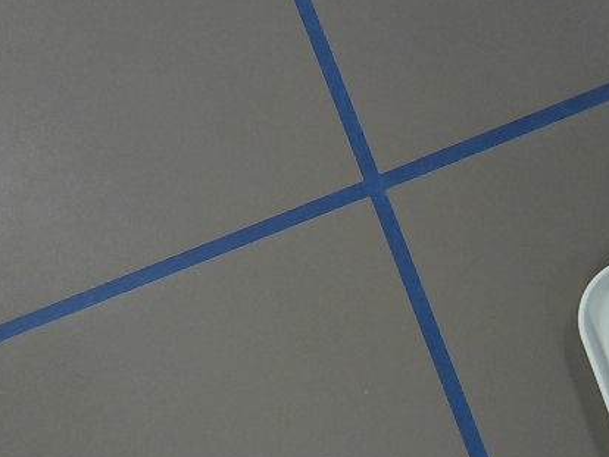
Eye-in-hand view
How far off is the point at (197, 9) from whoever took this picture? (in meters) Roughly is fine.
0.45
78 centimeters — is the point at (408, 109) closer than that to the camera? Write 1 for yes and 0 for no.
1
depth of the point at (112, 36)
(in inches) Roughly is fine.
18
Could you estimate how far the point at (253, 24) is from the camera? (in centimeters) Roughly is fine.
44
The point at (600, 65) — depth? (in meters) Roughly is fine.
0.39
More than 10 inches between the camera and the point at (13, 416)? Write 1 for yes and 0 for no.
1
